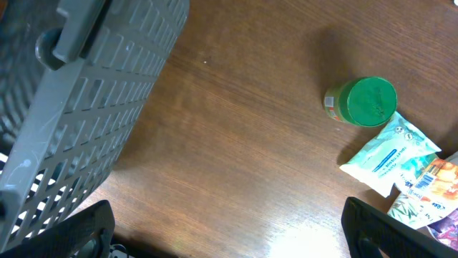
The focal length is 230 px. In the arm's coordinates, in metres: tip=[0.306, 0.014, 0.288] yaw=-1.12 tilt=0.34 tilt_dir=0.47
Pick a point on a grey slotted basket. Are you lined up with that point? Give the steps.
Grey slotted basket: pixel (91, 95)
Where the gripper would land: (230, 129)
Offset right in the picture ≈ -0.105 m
Offset up in the picture ≈ 0.050 m
Picture right, in the arm's axes = (cos(yaw), sin(yaw)) = (cos(-1.12), sin(-1.12)) = (0.436, -0.900)
Picture up, in the arm's axes = (-sin(yaw), cos(yaw)) = (0.900, 0.436)
Move = offset right × picture right + offset up × picture up = -0.105 × (0.436, -0.900) + 0.050 × (0.900, 0.436) = (-0.001, 0.116) m
Target = tip + move = (0.306, 0.014) + (-0.001, 0.116) = (0.305, 0.130) m
Distance to move = √((-0.001)² + 0.116²) = 0.116 m
Lined up (within 0.02 m)? 0.116 ≥ 0.02, so no
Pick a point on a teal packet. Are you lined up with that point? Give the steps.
Teal packet: pixel (401, 144)
Where the gripper would land: (230, 129)
Offset right in the picture ≈ 0.256 m
Offset up in the picture ≈ -0.013 m
Picture right, in the arm's axes = (cos(yaw), sin(yaw)) = (cos(-1.12), sin(-1.12)) = (0.436, -0.900)
Picture up, in the arm's axes = (-sin(yaw), cos(yaw)) = (0.900, 0.436)
Move = offset right × picture right + offset up × picture up = 0.256 × (0.436, -0.900) + (-0.013) × (0.900, 0.436) = (0.100, -0.236) m
Target = tip + move = (0.306, 0.014) + (0.100, -0.236) = (0.406, -0.222) m
Distance to move = √(0.100² + (-0.236)²) = 0.256 m
Lined up (within 0.02 m)? 0.256 ≥ 0.02, so no
